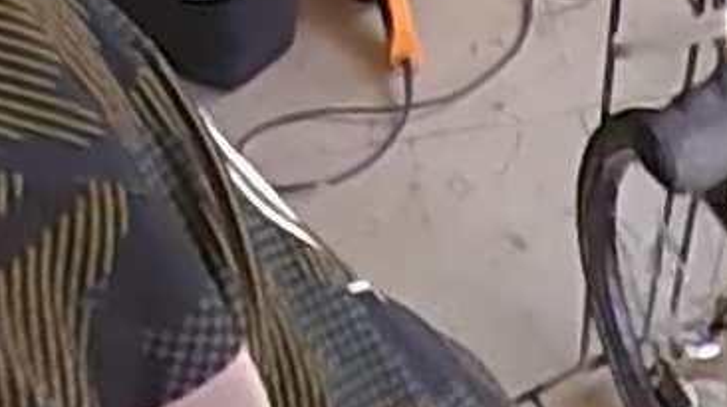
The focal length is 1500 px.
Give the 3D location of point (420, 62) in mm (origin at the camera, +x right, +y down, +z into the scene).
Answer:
(71, -177, 1881)

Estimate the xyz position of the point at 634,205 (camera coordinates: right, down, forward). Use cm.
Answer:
(26.4, 0.2, 144.8)

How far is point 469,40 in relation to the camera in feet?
6.154

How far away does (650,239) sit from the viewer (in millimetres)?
1452

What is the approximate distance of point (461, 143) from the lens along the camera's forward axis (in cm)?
185.0

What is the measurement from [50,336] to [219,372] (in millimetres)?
35

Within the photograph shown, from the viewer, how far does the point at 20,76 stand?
27.0 cm

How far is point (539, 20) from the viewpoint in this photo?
1.898m

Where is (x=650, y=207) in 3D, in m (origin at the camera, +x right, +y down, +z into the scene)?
(0.277, 0.004, 1.436)

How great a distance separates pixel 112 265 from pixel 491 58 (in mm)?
1631

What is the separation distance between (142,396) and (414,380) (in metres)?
0.076

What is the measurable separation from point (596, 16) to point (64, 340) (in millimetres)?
1662

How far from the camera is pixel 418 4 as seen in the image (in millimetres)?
1917

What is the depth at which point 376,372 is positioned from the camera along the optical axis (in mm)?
335

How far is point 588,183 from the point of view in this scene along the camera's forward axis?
1408 millimetres

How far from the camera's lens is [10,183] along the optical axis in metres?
0.262
